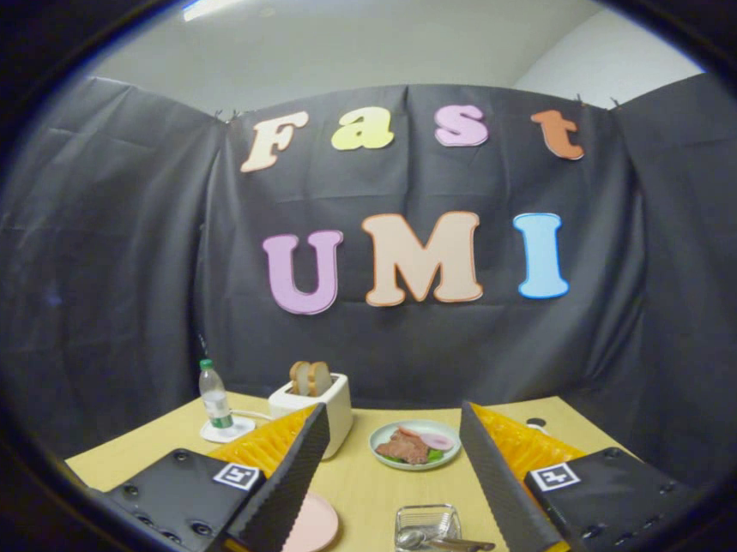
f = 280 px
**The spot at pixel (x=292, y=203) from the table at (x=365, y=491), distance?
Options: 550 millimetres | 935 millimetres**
935 millimetres

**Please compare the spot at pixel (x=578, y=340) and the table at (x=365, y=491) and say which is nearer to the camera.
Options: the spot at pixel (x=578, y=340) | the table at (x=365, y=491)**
the table at (x=365, y=491)

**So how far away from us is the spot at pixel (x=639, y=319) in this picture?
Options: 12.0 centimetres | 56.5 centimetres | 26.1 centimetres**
56.5 centimetres

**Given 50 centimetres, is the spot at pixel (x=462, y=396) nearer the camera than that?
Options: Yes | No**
No

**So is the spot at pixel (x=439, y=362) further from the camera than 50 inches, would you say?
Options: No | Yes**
No

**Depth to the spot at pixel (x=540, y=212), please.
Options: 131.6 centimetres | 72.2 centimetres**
72.2 centimetres

